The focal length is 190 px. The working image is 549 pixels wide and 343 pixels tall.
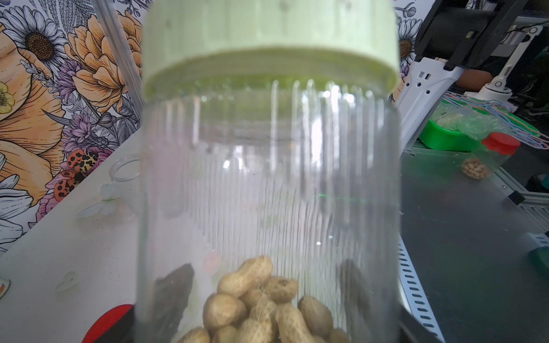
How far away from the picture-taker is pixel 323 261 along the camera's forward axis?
0.096 m

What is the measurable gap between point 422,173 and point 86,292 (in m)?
0.904

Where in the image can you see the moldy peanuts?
(260, 306)

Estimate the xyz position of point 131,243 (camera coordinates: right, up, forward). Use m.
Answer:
(-0.307, -0.163, 0.430)

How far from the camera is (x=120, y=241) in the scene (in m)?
0.431

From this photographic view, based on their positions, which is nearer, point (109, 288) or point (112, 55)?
point (109, 288)

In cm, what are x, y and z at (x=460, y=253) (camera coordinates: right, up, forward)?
(43.6, -18.7, 43.6)

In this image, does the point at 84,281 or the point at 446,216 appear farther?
the point at 446,216

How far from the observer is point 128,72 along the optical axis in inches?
26.23

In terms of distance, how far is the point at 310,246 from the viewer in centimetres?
9.9

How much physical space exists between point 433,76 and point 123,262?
25.38 inches

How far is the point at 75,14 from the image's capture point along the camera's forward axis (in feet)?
1.652

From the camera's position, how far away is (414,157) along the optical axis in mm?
685

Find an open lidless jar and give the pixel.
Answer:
(125,175)

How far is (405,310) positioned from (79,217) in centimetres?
65.6

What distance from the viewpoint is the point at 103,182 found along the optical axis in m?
0.552

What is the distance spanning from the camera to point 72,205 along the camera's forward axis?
491 mm

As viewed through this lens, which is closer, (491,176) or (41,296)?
(41,296)

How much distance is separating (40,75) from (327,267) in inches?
27.55
